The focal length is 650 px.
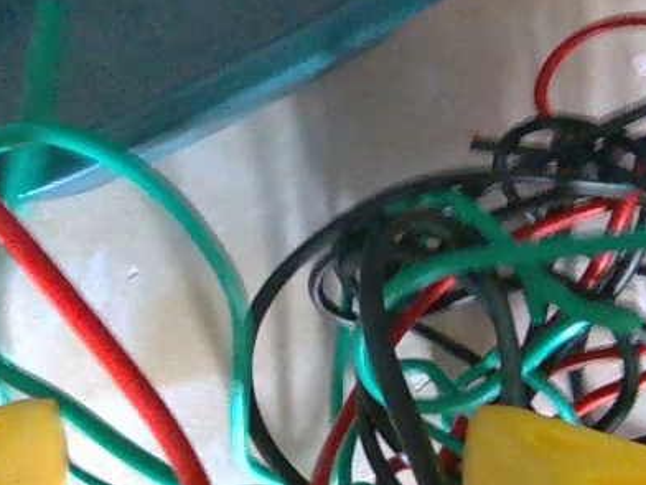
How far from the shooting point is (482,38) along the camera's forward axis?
0.169 m

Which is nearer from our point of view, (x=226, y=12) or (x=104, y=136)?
(x=104, y=136)

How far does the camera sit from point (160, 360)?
148 millimetres

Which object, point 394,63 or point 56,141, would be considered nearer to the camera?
point 56,141

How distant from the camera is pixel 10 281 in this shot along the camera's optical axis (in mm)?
144

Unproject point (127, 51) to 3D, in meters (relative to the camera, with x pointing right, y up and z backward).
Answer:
(-0.047, 0.046, -0.151)

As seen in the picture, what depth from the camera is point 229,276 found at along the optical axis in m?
0.151

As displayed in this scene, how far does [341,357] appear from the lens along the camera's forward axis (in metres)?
0.155

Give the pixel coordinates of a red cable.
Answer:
(74, 312)

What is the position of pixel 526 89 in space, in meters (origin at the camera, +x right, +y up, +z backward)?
(0.052, 0.039, -0.170)

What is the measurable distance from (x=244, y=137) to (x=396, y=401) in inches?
3.44

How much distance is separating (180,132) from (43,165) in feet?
0.066

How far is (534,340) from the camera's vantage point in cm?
14.0

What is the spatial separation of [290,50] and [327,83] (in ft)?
0.222

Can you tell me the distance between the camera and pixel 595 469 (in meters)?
0.077

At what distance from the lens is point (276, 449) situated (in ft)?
0.474
